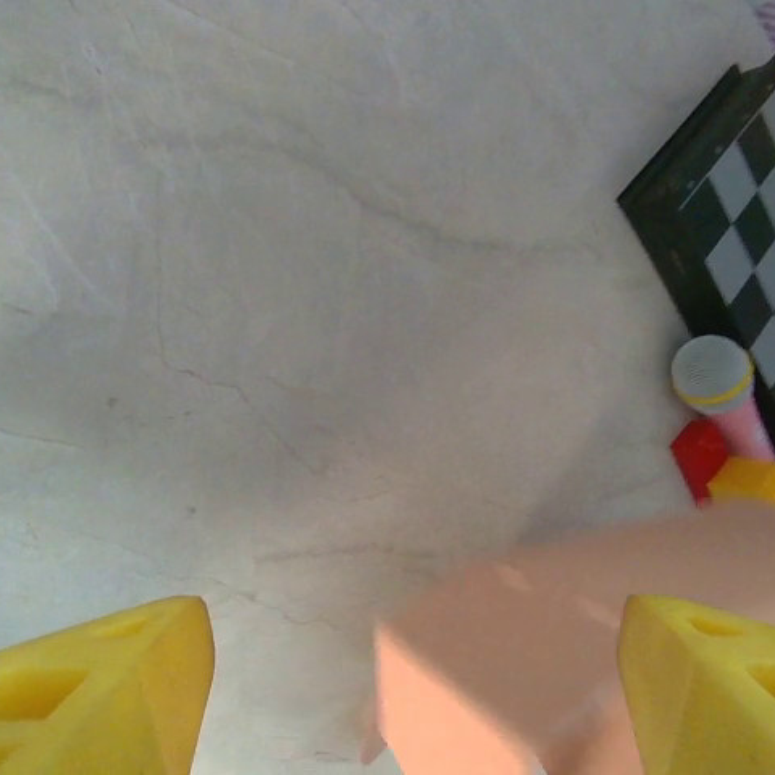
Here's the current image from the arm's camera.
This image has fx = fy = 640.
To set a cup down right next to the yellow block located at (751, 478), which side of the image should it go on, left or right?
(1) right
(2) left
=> 1
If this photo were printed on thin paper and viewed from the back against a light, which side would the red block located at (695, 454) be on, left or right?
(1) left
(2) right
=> 1
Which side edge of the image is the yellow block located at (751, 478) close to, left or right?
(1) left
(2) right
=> 2
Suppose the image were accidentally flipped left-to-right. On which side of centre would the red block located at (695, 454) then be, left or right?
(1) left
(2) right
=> 1
